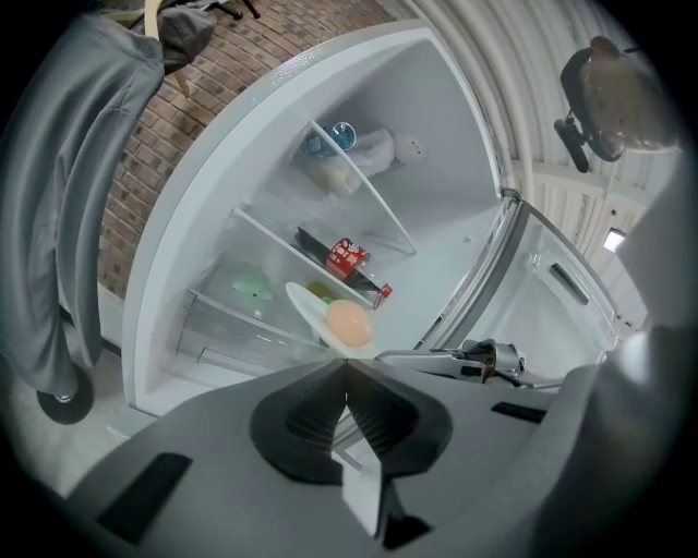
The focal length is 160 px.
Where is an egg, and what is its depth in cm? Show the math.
Pixel: (347, 320)
Endpoints: (331, 303), (369, 341)
Size in the image = sqrt((369 - 331)**2 + (341 - 303)**2) = 54 px
Physical size ~ 5.5 cm
Depth = focal length * physical size / size in the image = 160 * 5.5 / 54 = 16.3 cm
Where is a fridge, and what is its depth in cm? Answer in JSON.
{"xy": [471, 262], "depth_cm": 33.2}
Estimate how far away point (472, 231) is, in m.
0.358
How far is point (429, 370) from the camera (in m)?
0.136
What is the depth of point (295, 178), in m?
0.474
